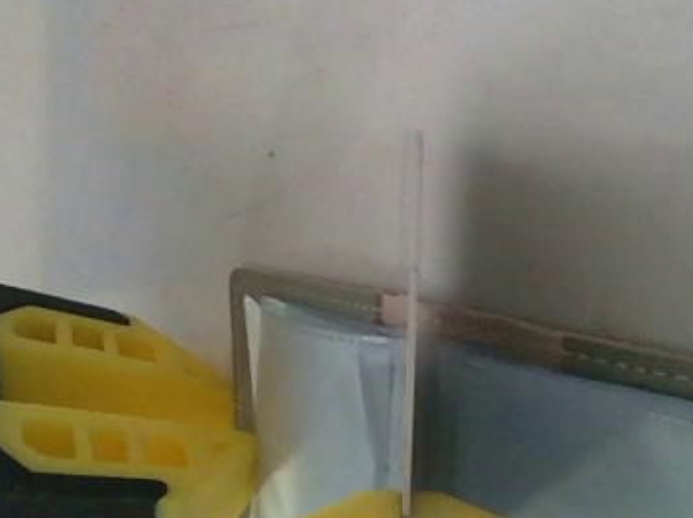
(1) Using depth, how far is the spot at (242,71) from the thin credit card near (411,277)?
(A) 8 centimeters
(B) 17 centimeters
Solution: (A) 8 centimeters
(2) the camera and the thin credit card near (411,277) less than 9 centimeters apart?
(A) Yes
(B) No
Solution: (B) No
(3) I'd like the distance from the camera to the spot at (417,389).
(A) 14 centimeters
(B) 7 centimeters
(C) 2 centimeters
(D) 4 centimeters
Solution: (A) 14 centimeters
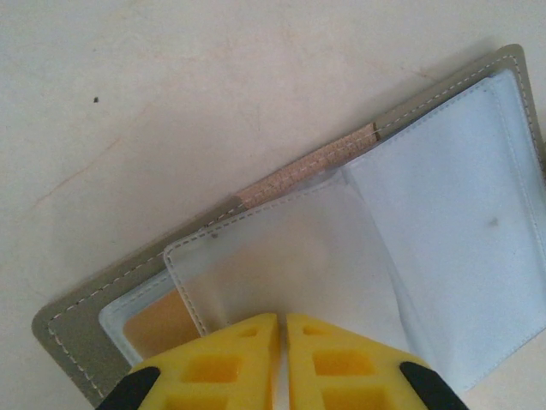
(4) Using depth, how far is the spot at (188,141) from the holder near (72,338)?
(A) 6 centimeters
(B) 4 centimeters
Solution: (A) 6 centimeters
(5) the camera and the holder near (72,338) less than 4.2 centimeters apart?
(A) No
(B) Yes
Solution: (A) No
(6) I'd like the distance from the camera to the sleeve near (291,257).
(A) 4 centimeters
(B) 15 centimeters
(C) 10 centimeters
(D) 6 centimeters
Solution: (C) 10 centimeters
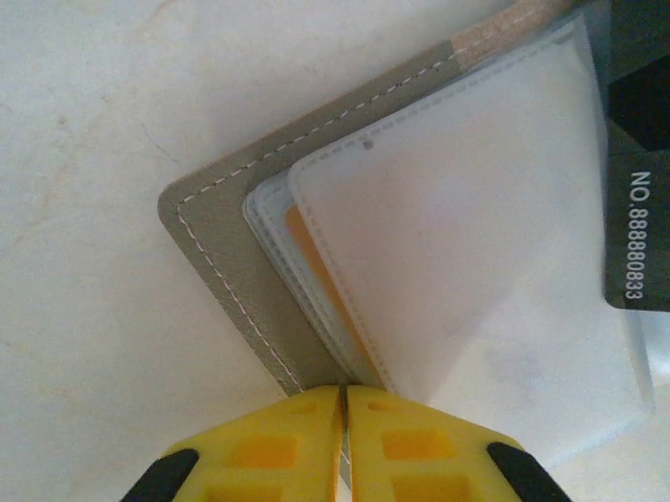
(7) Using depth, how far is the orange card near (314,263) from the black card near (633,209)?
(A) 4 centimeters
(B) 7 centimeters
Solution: (B) 7 centimeters
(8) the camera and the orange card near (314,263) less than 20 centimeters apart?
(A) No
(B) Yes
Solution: (B) Yes
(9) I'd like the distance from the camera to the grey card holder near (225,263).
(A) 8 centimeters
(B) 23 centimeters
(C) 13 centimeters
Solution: (A) 8 centimeters
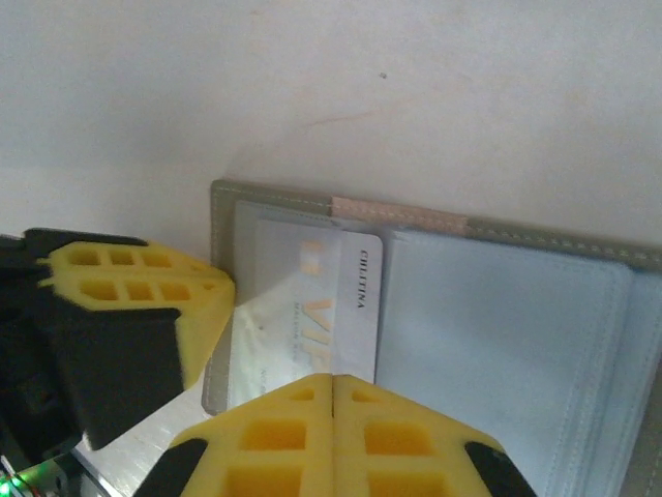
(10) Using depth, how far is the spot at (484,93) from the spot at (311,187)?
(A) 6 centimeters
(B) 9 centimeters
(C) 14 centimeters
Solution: (A) 6 centimeters
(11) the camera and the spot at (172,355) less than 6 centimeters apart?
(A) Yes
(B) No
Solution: (B) No
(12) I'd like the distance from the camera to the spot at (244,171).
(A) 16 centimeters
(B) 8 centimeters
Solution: (A) 16 centimeters
